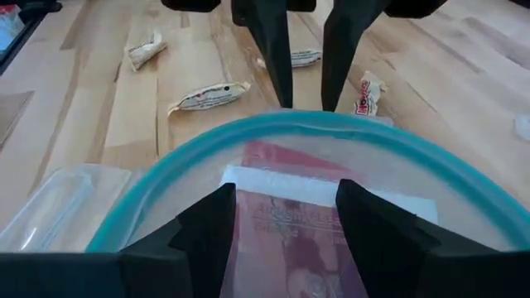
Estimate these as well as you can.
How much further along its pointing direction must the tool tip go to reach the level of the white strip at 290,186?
I'd say 1.4 centimeters.
